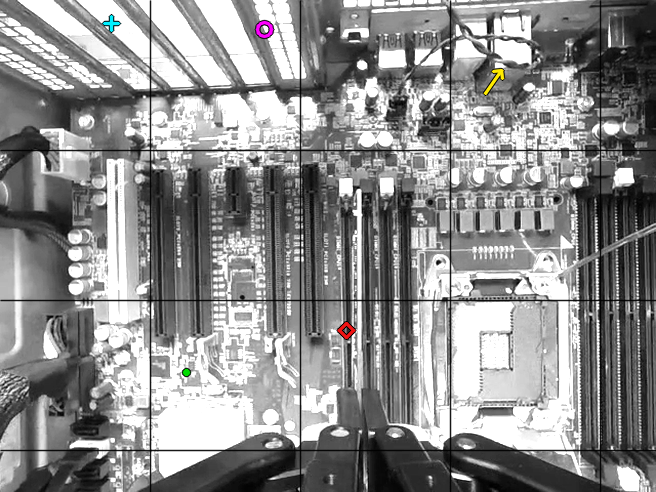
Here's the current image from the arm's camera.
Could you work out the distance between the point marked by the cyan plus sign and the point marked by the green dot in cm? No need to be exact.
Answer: 17
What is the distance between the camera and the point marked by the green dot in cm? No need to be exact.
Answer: 22
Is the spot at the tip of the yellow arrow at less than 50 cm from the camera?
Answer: yes
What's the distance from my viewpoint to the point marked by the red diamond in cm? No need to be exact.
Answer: 22
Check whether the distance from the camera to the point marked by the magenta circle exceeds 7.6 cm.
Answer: yes
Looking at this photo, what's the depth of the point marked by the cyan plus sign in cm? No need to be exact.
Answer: 16
